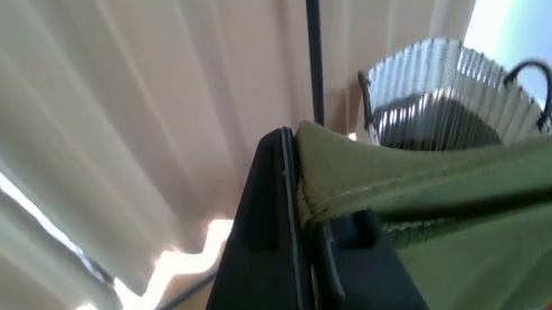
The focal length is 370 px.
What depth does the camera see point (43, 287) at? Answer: 87.7 centimeters, roughly.
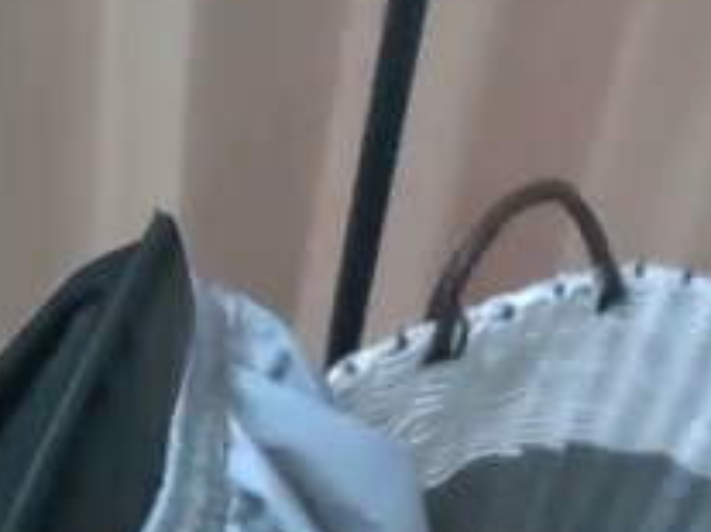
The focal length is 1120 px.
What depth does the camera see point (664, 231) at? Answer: 83.4 centimeters, roughly.
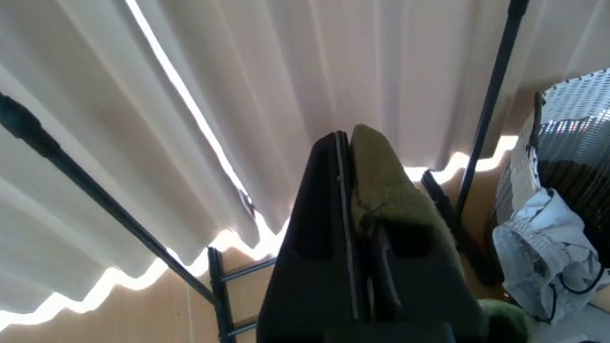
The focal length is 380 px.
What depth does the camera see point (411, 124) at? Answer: 106.7 centimeters, roughly.
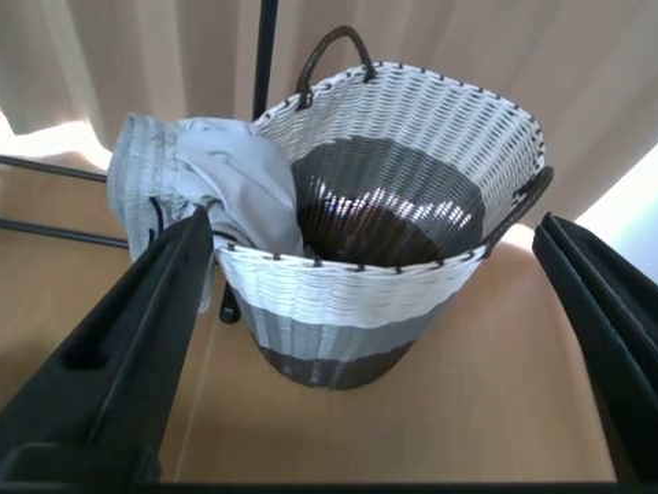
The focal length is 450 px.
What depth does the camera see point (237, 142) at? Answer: 50.0 centimeters, roughly.
